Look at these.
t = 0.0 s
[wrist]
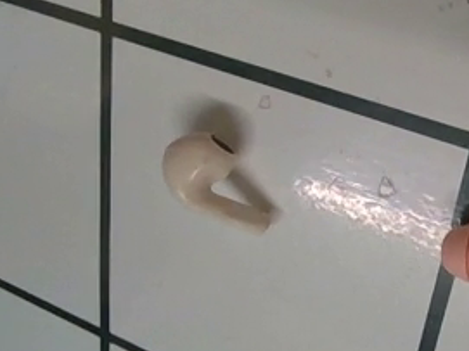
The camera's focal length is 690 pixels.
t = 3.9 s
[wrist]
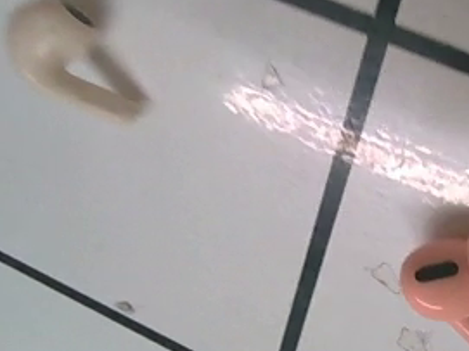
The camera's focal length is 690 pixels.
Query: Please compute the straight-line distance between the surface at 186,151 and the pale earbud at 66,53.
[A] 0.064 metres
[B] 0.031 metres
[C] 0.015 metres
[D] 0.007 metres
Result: [B] 0.031 metres
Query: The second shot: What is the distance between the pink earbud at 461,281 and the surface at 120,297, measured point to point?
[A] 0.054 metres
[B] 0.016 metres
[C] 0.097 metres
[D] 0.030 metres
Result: [C] 0.097 metres
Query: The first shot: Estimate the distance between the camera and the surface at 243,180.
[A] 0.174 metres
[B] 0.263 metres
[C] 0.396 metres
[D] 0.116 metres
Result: [A] 0.174 metres
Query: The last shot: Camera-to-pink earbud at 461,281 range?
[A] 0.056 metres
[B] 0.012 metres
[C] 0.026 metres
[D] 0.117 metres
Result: [D] 0.117 metres
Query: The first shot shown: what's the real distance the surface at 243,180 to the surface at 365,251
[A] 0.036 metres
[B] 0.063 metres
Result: [A] 0.036 metres
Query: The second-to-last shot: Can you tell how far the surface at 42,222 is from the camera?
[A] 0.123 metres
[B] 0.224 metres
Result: [B] 0.224 metres
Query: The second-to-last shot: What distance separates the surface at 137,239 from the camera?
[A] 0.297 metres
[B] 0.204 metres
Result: [B] 0.204 metres
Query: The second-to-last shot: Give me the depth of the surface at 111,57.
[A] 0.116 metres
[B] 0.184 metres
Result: [B] 0.184 metres
